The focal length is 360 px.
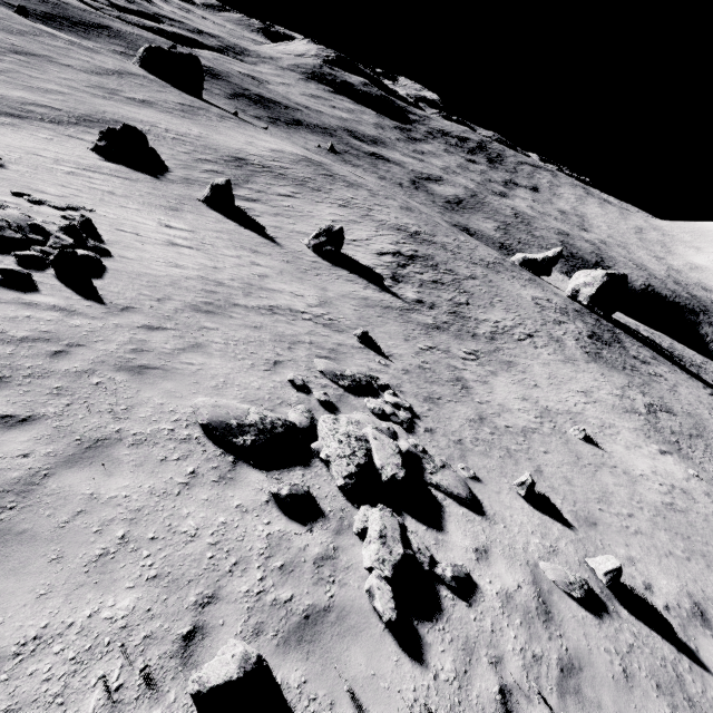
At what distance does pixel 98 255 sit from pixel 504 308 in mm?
30224

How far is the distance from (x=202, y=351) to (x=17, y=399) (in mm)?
3907

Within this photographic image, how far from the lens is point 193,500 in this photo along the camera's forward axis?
5289 millimetres

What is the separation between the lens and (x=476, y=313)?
28.5m

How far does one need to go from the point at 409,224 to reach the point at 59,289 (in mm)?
41934

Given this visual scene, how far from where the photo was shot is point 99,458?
528 cm

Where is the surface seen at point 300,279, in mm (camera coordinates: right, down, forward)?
(-3119, -4293, 19766)

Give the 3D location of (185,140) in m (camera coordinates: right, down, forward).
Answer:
(-19.41, -24.47, 40.47)

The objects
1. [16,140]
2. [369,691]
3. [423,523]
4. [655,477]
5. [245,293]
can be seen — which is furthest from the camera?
[16,140]

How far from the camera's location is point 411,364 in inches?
625

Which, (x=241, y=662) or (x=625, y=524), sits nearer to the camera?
(x=241, y=662)

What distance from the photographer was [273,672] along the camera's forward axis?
392 centimetres

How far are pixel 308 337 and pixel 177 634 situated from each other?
401 inches

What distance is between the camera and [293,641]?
4.26 meters

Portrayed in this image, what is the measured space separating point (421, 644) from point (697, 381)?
56.9 m

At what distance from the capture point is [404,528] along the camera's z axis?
669 centimetres

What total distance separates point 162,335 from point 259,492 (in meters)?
5.28

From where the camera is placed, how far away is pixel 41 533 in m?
4.16

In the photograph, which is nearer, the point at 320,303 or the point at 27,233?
the point at 27,233

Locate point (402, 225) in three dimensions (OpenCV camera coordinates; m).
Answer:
(5.62, -15.92, 43.34)

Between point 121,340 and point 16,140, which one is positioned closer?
point 121,340

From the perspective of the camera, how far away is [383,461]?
7598 millimetres

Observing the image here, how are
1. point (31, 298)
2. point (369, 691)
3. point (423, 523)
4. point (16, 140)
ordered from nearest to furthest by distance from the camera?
point (369, 691), point (423, 523), point (31, 298), point (16, 140)
